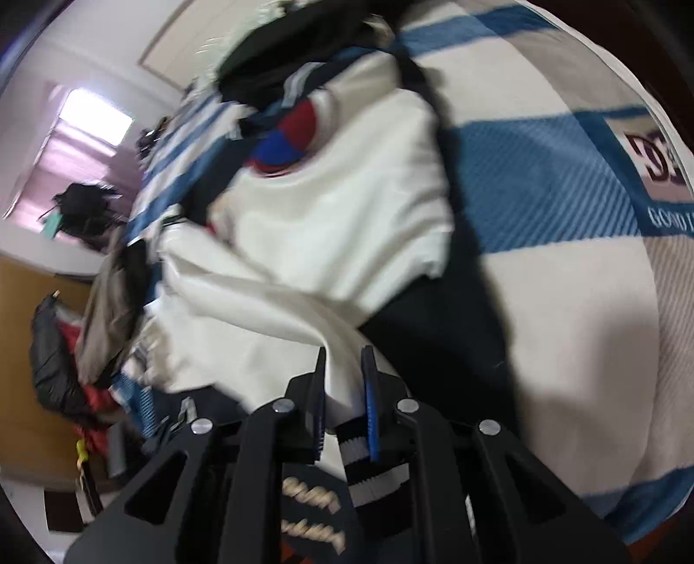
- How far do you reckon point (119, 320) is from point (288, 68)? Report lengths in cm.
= 66.8
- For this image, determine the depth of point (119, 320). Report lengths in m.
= 0.460
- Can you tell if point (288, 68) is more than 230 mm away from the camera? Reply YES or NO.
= YES.
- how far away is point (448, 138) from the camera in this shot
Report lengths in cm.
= 19.0
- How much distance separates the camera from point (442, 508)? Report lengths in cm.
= 3.9
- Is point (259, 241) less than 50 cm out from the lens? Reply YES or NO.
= YES.
